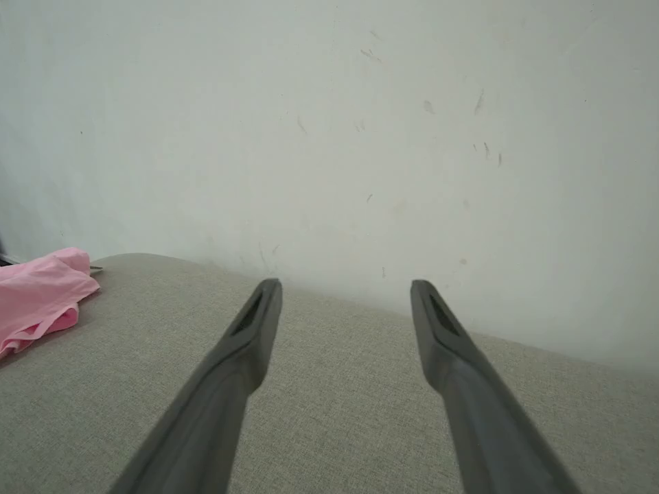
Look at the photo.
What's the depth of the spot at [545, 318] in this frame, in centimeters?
47 cm
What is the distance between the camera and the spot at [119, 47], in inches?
26 in
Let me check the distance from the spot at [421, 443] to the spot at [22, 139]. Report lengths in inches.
49 in
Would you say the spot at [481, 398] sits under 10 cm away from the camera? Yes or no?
yes
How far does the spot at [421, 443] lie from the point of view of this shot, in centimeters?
26 cm
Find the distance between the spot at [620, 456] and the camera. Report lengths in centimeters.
24 cm
